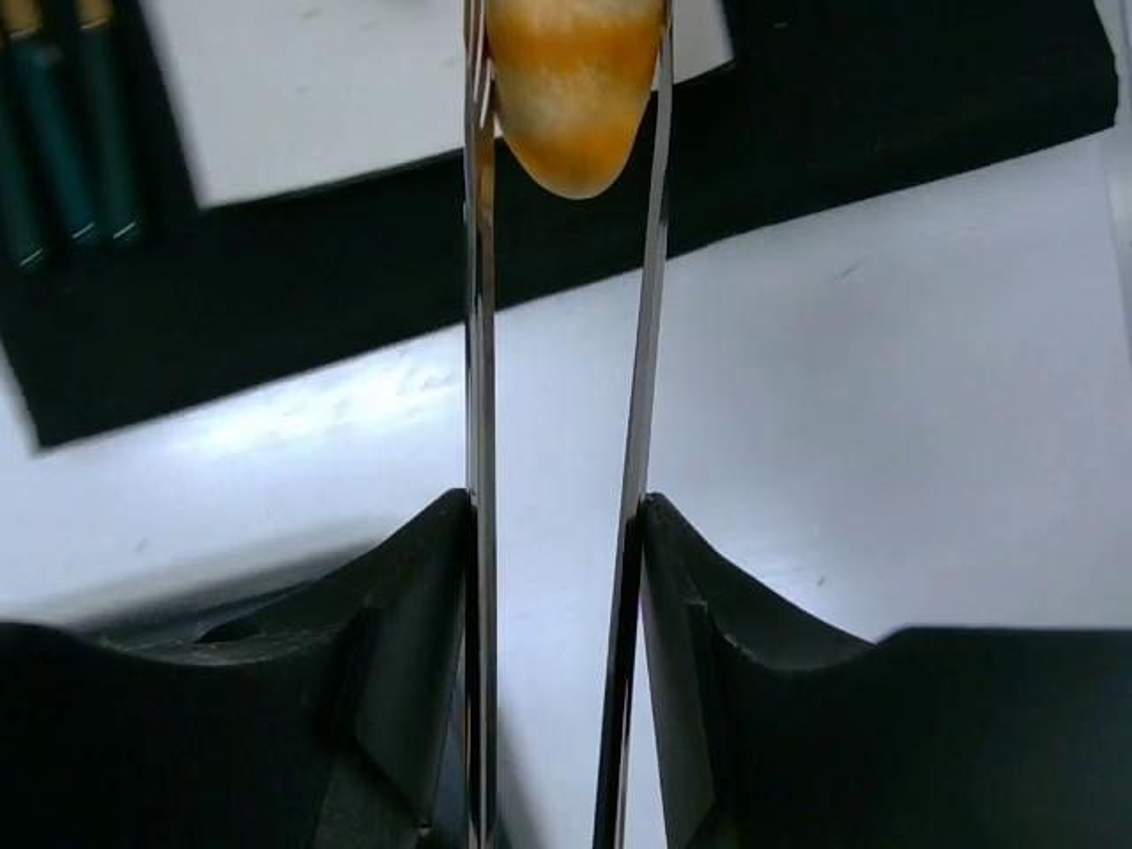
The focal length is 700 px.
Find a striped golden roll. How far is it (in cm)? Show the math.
Location: (575, 61)
Opposite edges: (497, 99), (646, 99)
Apparent size = 646 - 497 = 149 px
Real size ≈ 3.9 cm
Depth = focal length * real size / apparent size = 700 * 3.9 / 149 = 18.3 cm
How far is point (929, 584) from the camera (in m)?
0.316
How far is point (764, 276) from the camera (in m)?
0.296
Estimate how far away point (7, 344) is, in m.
0.295
